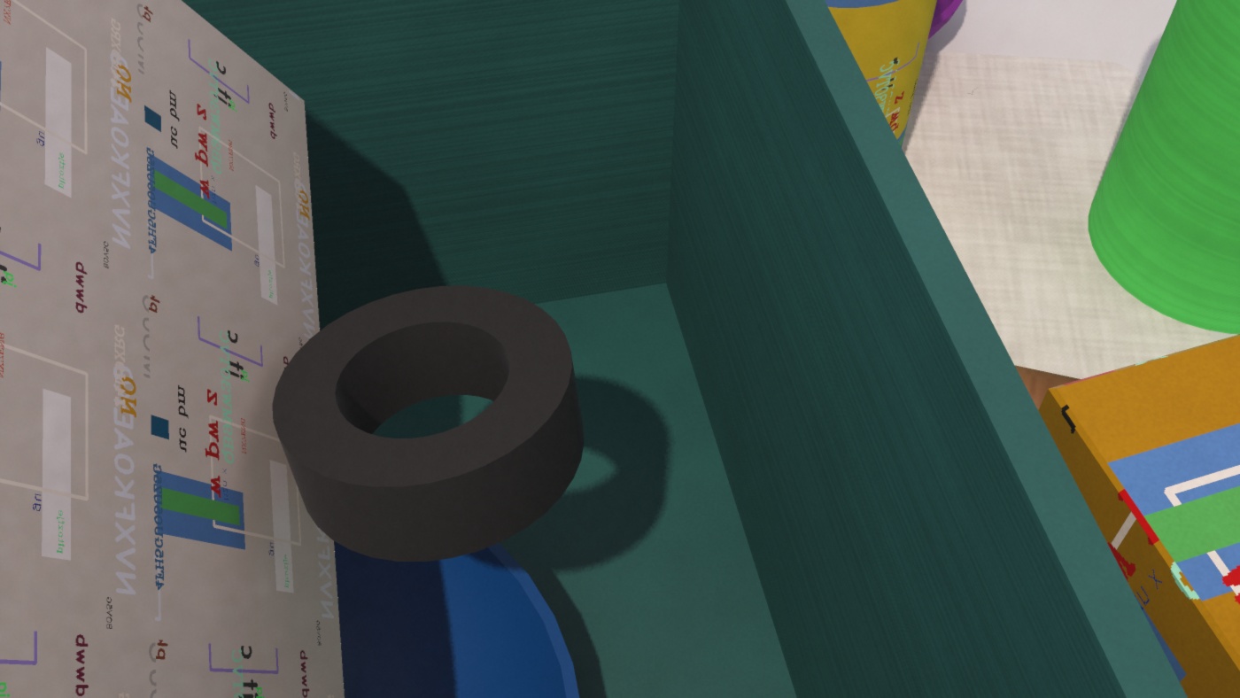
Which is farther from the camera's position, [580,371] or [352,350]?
[580,371]

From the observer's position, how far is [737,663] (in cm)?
33.0

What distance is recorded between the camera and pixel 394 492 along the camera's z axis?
0.205 metres

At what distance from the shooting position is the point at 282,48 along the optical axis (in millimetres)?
312

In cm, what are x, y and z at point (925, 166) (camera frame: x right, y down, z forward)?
(11.2, -6.7, 45.4)

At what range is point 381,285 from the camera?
1.268ft

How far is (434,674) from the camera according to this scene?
1.051ft

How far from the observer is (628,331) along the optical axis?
0.401 meters

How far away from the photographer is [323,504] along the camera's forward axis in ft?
0.705

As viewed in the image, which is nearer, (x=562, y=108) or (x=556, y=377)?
(x=556, y=377)

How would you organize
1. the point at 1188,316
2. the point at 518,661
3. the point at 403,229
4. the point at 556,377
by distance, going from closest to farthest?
the point at 556,377 < the point at 518,661 < the point at 403,229 < the point at 1188,316

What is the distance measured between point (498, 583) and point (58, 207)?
0.158 meters

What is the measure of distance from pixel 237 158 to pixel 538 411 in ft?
0.269

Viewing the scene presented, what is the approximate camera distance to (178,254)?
0.215 m

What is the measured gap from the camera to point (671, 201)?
0.381 metres

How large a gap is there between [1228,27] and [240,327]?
0.276m

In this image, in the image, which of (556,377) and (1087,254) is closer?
(556,377)

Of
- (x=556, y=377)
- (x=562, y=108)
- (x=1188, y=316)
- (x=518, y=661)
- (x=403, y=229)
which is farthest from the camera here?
(x=1188, y=316)

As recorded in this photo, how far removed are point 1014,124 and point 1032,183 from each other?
3.2 centimetres

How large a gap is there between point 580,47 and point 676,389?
0.113 m

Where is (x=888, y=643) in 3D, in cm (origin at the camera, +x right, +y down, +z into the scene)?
(5.2, 5.7, 23.9)

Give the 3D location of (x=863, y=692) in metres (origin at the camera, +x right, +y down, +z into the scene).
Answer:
(0.052, 0.073, 0.262)

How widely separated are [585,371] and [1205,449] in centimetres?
22.0
